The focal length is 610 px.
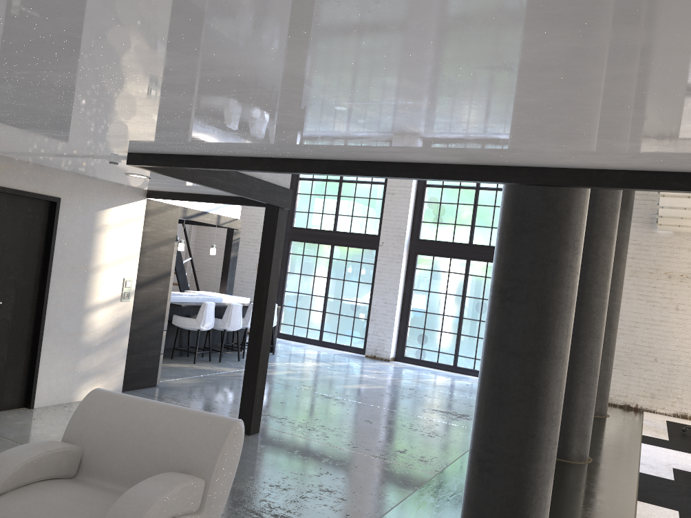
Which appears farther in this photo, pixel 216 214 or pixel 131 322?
pixel 216 214

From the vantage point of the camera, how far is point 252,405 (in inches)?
228

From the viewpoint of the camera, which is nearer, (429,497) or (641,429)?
(429,497)

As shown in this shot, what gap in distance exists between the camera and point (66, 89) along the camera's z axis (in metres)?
2.60

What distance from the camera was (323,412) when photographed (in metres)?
7.11

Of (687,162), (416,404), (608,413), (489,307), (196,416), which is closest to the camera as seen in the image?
(687,162)

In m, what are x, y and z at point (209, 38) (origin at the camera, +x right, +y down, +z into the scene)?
(-0.39, -0.64, 1.77)

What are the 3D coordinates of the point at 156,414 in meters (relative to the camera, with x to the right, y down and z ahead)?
(-1.06, 0.87, 3.40)

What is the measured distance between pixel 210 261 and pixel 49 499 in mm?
11612

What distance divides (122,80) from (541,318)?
259cm

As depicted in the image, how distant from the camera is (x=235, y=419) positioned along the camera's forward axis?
11.0ft

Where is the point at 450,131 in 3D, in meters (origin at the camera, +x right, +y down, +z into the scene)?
(0.42, -0.52, 2.47)

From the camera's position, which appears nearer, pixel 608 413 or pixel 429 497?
pixel 429 497

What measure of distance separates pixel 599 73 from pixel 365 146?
144 cm

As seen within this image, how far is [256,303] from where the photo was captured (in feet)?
19.2

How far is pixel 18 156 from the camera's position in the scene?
5.20 metres

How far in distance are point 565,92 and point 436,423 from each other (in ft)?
19.7

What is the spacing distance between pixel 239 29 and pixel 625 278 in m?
10.1

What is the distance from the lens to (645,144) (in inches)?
90.4

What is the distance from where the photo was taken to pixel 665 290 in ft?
32.9

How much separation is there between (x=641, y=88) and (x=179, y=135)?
2345 mm

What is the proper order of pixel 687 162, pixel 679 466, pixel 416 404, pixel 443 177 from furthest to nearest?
pixel 416 404, pixel 679 466, pixel 443 177, pixel 687 162

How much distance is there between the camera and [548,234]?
3623 mm
